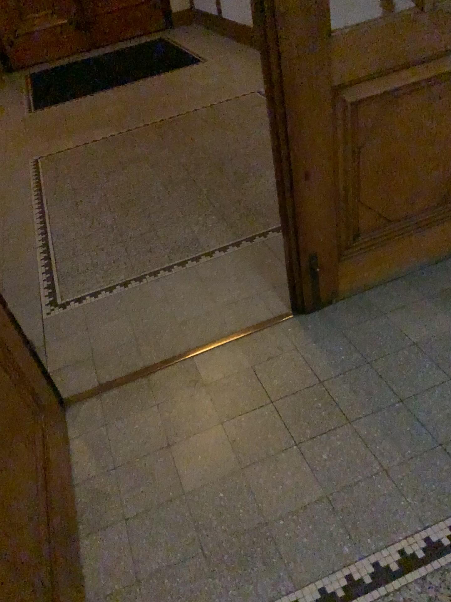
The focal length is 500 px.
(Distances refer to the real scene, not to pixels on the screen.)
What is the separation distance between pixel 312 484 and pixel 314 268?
0.86 m

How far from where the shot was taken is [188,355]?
6.88ft

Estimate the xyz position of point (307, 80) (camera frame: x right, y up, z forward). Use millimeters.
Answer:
(265, 681, 1579)

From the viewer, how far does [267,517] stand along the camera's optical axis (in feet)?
4.86

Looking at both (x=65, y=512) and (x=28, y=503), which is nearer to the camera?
(x=28, y=503)

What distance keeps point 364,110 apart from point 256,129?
2371mm

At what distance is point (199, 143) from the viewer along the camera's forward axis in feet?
13.0

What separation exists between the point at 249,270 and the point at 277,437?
100 centimetres

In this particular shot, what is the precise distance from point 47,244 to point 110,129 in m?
1.99

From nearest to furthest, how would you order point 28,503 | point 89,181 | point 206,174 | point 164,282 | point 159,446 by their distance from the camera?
1. point 28,503
2. point 159,446
3. point 164,282
4. point 206,174
5. point 89,181

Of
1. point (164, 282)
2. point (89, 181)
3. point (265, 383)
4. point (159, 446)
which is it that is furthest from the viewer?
point (89, 181)

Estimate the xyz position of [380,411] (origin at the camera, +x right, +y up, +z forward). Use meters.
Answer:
(0.54, -0.40, 1.71)

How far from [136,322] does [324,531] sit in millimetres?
1273

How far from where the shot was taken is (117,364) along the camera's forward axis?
2125 mm

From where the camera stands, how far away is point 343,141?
1.76 meters

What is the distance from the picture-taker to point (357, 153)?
180 centimetres

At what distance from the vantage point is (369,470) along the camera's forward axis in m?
1.55

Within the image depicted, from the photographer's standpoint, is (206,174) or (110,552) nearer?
(110,552)

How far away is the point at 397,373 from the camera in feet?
5.95

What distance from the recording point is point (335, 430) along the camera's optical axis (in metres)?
1.68

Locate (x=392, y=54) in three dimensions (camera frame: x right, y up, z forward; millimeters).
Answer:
(551, 789, 1632)

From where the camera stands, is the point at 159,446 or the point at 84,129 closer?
the point at 159,446

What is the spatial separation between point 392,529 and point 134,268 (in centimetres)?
181
